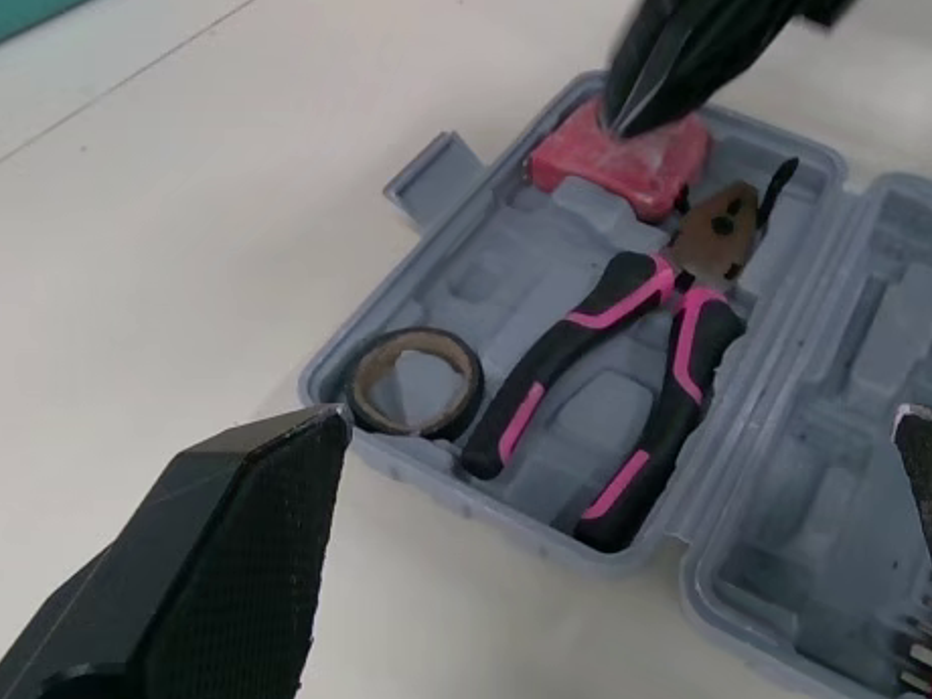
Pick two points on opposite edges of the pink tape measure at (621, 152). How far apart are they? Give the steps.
Physical span: about 6.0 cm
Opposite edges: (552, 132), (698, 176)
Span in pixels = sqrt((698 - 552)^2 + (176 - 132)^2) = 152 px
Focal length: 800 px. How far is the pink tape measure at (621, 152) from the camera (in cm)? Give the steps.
Distance from the camera = focal length * physical span / span in pixels = 800 * 6.0 / 152 = 31.6 cm
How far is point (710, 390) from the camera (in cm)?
25.5
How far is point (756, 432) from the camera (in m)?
0.237
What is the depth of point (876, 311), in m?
0.276
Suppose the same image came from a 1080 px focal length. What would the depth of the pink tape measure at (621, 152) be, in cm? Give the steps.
Distance from the camera = focal length * physical span / span in pixels = 1080 * 6.0 / 152 = 42.6 cm
